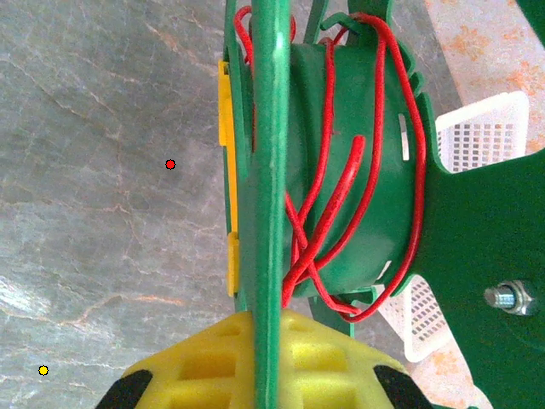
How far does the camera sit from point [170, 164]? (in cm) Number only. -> 33.7
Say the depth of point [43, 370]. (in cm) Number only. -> 32.5
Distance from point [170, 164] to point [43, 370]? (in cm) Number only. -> 23.7
